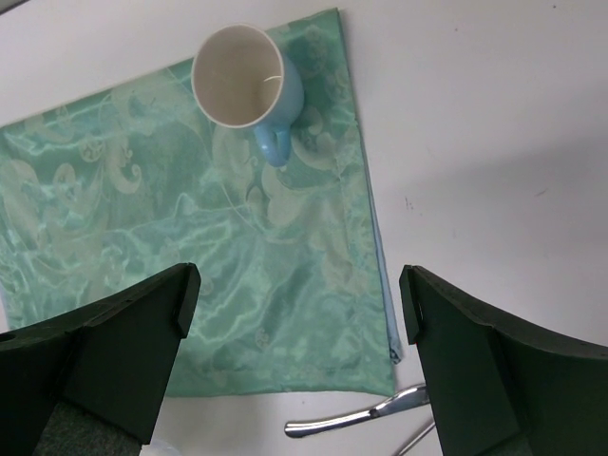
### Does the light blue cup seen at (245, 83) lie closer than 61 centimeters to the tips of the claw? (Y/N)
Y.

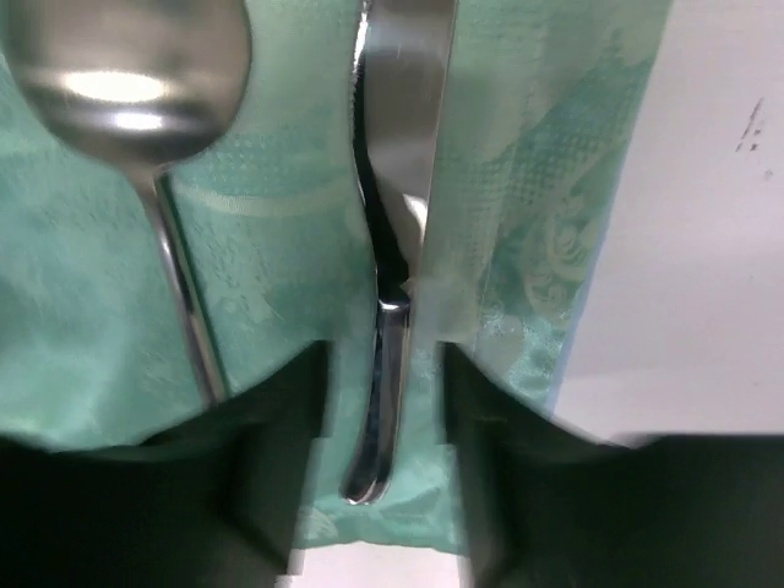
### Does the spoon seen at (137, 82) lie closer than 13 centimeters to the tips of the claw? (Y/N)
Y.

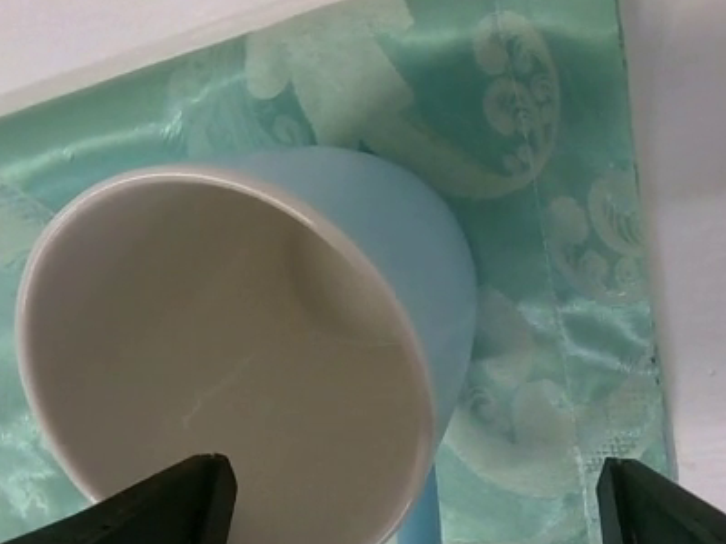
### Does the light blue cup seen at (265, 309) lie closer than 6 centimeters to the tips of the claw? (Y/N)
N.

